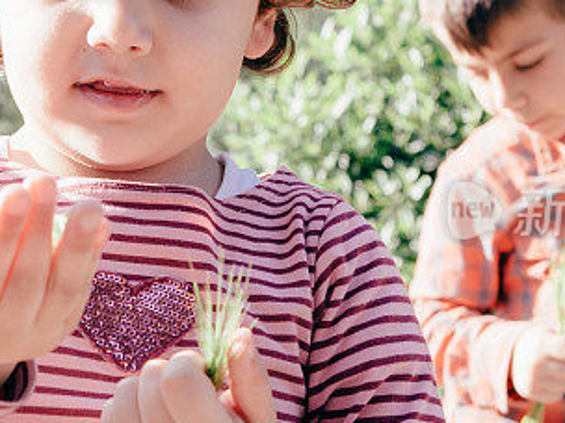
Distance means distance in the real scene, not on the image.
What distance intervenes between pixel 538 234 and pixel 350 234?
1.15 m

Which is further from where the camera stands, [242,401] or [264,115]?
[264,115]

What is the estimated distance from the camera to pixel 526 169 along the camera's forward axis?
251 centimetres

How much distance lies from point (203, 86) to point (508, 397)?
127 cm

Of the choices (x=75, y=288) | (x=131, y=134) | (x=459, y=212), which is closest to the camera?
(x=75, y=288)

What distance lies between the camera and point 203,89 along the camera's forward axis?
1.21 metres

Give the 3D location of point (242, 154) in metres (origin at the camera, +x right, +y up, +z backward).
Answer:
(-0.13, 0.18, -3.90)

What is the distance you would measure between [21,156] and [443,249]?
1265 mm

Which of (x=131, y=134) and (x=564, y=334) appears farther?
(x=564, y=334)

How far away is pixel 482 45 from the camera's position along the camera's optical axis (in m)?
2.47

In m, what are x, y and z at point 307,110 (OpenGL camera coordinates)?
(0.07, 0.29, -3.58)

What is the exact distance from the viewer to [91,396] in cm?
116

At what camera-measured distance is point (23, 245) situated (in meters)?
0.82

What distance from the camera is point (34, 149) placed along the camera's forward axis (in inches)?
51.5

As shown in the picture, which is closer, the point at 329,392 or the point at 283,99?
the point at 329,392

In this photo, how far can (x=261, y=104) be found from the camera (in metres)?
3.74

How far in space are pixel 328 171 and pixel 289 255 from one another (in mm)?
2270

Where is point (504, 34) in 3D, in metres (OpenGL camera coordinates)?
(0.42, 0.34, -2.46)

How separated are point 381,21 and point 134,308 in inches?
104

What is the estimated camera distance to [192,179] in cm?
135

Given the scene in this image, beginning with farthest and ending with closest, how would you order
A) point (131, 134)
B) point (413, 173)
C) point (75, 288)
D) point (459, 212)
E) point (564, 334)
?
point (413, 173)
point (459, 212)
point (564, 334)
point (131, 134)
point (75, 288)

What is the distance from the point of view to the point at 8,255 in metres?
0.82

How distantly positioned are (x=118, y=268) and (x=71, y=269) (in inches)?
14.2
